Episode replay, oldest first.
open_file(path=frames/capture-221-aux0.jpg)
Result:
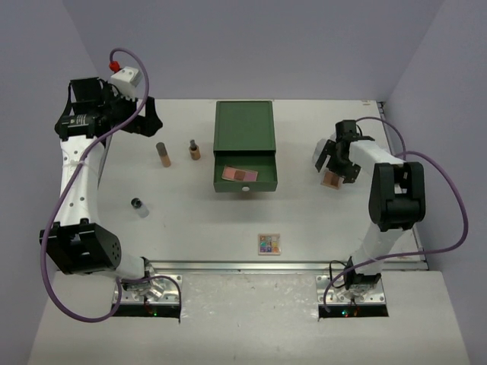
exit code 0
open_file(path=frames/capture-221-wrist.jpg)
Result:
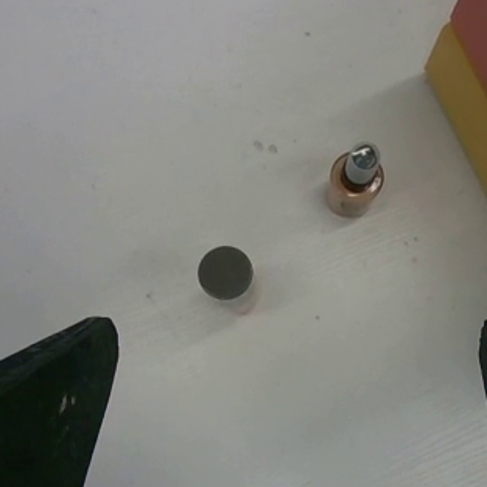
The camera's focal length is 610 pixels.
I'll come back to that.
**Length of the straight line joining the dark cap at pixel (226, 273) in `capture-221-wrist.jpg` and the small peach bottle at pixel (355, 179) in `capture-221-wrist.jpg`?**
Somewhere around 10.8cm.

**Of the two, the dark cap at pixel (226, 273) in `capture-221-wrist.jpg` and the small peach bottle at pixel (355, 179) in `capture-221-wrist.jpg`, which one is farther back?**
The small peach bottle is more distant.

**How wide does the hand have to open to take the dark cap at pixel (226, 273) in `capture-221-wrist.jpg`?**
Close to 3.0cm.

